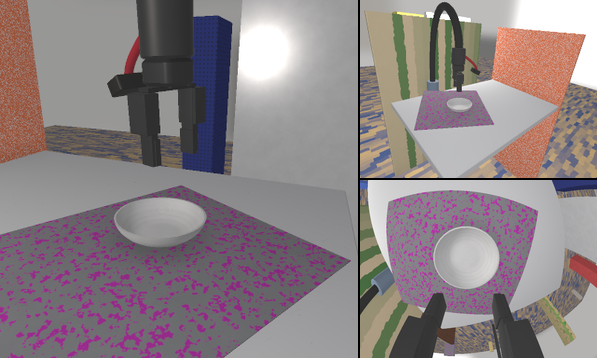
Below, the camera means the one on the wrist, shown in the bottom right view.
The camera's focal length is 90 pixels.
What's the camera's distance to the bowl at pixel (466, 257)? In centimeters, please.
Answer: ~21.9 centimeters
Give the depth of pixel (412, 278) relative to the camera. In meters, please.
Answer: ~0.237 meters
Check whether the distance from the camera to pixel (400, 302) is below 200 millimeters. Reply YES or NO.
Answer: NO
